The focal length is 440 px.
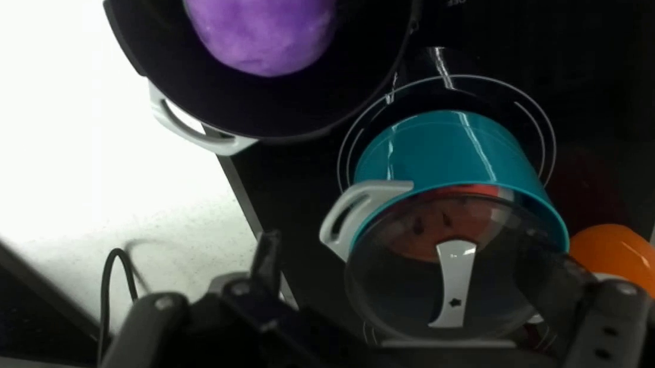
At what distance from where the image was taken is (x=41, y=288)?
412 millimetres

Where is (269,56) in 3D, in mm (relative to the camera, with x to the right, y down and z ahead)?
(-26, -57, 195)

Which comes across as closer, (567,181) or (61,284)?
(567,181)

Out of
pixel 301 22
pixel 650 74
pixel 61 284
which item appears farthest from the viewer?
pixel 61 284

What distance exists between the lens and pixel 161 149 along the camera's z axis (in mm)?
308

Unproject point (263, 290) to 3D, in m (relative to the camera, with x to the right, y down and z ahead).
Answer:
(-0.017, 0.028, 0.115)

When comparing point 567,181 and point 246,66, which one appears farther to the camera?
point 567,181

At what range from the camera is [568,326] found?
0.13 metres

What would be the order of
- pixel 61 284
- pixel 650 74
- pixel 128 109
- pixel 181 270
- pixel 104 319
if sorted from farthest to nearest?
pixel 61 284 → pixel 181 270 → pixel 104 319 → pixel 128 109 → pixel 650 74

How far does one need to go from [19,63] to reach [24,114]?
40mm

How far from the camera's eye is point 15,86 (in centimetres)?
28.3

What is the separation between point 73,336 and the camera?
0.45m

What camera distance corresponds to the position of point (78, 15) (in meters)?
0.25

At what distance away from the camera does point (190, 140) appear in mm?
202

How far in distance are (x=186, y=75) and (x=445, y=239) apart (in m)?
0.14

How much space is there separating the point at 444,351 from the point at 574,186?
255mm

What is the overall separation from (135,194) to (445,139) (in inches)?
9.41

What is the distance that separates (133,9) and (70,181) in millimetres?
213

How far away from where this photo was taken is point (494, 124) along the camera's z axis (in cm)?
25.7

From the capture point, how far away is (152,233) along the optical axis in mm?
364

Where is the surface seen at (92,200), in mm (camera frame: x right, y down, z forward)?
(-189, 13, 345)

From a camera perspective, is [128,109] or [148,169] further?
[148,169]

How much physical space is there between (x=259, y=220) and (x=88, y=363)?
26.6 centimetres
